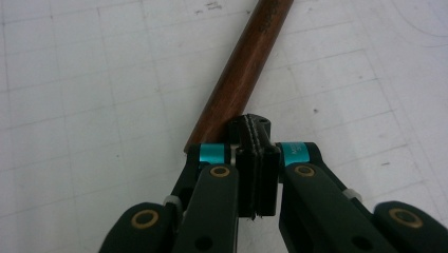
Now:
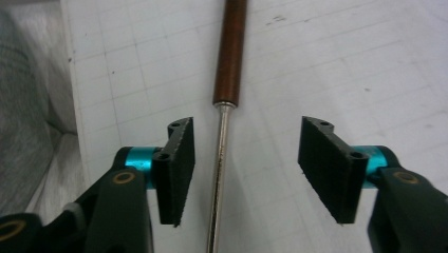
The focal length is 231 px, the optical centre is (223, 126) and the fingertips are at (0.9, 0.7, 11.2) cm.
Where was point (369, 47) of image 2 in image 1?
[324, 55]
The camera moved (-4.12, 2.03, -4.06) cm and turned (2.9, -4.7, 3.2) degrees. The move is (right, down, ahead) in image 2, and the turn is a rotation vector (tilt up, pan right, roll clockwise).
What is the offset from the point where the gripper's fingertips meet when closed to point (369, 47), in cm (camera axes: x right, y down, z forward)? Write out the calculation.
Match in image 1: (324, 55)
Lens distortion: small
Without the rotation = (324, 55) rotated by (-2.9, 4.7, -3.2) degrees = (342, 59)
Disparity in x = 342 − 369 = -27 px
Pixels from centre = 342 − 223 = 119 px
Depth = (focal length × move right − pixels from centre × move ahead) ÷ disparity = (231 × (-4.12) − 119 × (-4.06)) ÷ (-27) = (-951.72 − (-483.14)) ÷ (-27) = -468.58 ÷ (-27) = 17.4 cm
Right of the camera = (x − centre x) × depth ÷ focal length = (369 − 223) × 17.4 ÷ 231 = 11.0 cm
Down from the camera = (y − centre y) × depth ÷ focal length = (47 − 126) × 17.4 ÷ 231 = -6.0 cm
From the fingertips = (right, down, depth) − fingertips = (11.0, -6.0, 17.4) − (0.9, 0.7, 11.2) = (10.1, -6.7, 6.2) cm
If I closed now, would that point be between the fingertips? no
